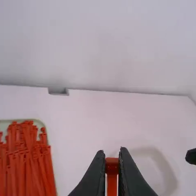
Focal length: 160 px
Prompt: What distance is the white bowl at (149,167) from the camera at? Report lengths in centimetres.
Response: 44.6cm.

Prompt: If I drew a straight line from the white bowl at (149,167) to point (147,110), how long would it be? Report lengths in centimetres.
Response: 26.7cm.

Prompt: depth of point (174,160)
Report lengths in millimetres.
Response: 508mm.

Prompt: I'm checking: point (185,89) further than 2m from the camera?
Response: No.

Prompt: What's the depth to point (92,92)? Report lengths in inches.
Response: 23.4in.

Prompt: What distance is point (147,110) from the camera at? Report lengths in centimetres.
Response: 65.9cm.

